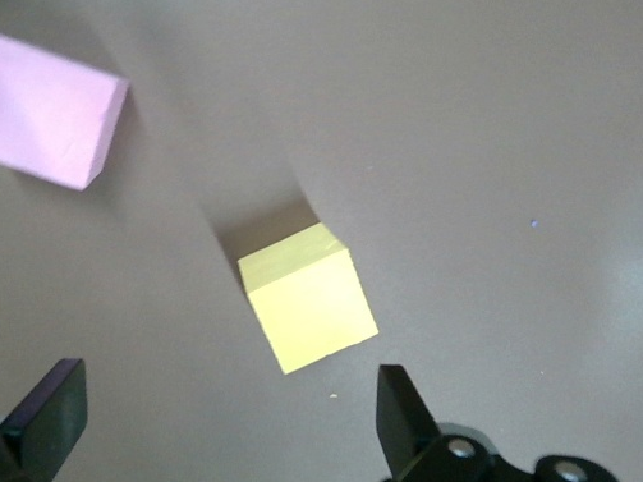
[request] What side-to-side motion aligns the claw with the purple block near (45, 110)? [cm]
[reply] 9.9 centimetres to the left
[request] Is the gripper's aim off the yellow block near (301, 280) by no more than 2 centimetres?
[reply] no
